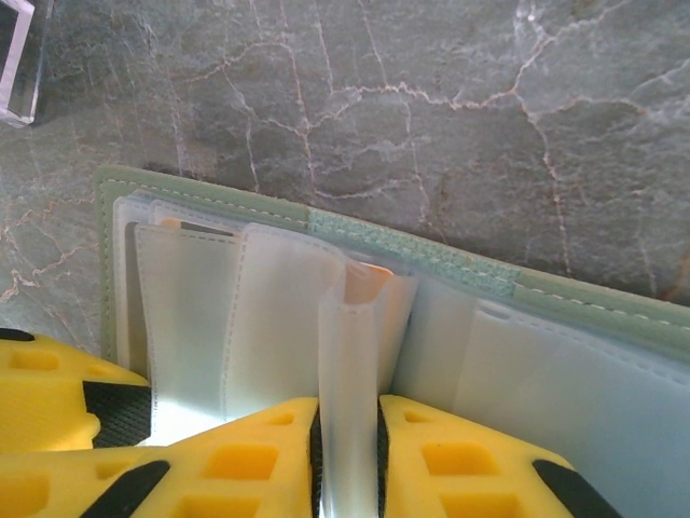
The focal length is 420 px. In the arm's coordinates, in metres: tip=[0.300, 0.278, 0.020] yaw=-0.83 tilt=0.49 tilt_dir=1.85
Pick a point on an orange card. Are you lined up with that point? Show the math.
Orange card: at (372, 277)
Spot straight below the gripper: (351, 414)
Gap right in the image: about 0.006 m
Gap up in the image: about 0.033 m
Image right, in the arm's axes = (cos(yaw), sin(yaw)) = (cos(-0.83), sin(-0.83)) = (0.675, -0.738)
Image up, in the arm's axes = (-sin(yaw), cos(yaw)) = (0.738, 0.675)
Move = gap right * image right + gap up * image up = 0.006 * (0.675, -0.738) + 0.033 * (0.738, 0.675) = (0.028, 0.018) m
Target = tip + move = (0.300, 0.278) + (0.028, 0.018) = (0.328, 0.296) m
Length of the move = sqrt(0.028^2 + 0.018^2) = 0.033 m
Lined up (within 0.02 m)? 0.033 >= 0.02, so no
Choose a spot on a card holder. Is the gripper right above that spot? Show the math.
Card holder: at (453, 259)
Spot straight below the gripper: (351, 414)
Gap right in the image: about 0.020 m
Gap up in the image: about 0.036 m
Image right, in the arm's axes = (cos(yaw), sin(yaw)) = (cos(-0.83), sin(-0.83)) = (0.675, -0.738)
Image up, in the arm's axes = (-sin(yaw), cos(yaw)) = (0.738, 0.675)
Move = gap right * image right + gap up * image up = 0.020 * (0.675, -0.738) + 0.036 * (0.738, 0.675) = (0.040, 0.010) m
Target = tip + move = (0.300, 0.278) + (0.040, 0.010) = (0.340, 0.288) m
Length of the move = sqrt(0.040^2 + 0.010^2) = 0.041 m
Lined up (within 0.02 m)? 0.041 >= 0.02, so no
